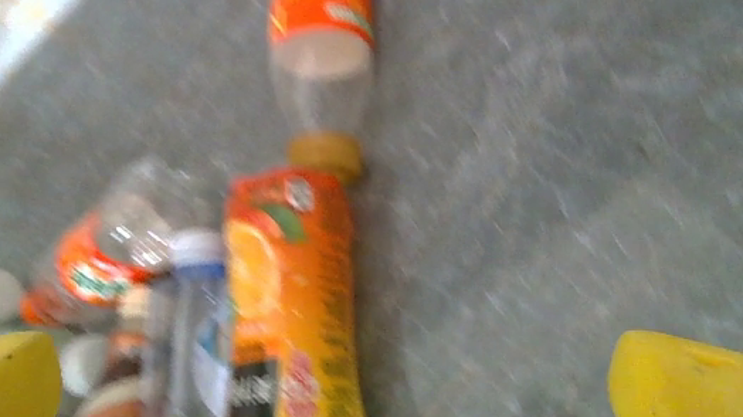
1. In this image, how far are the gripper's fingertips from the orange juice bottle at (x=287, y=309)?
Approx. 14.9 cm.
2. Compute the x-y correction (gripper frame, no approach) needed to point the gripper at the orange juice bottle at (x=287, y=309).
Left by 1.9 cm; down by 9.3 cm.
